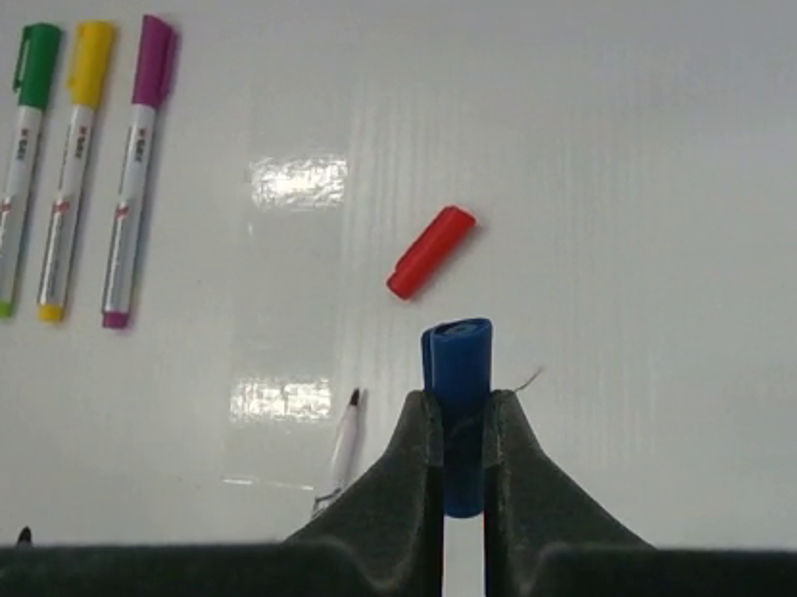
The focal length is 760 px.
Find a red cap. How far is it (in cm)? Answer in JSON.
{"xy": [452, 223], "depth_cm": 28.6}
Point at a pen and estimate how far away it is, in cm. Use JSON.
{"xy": [39, 41], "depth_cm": 35.0}
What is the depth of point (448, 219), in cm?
28.6
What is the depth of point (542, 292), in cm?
28.2
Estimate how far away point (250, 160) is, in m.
0.323
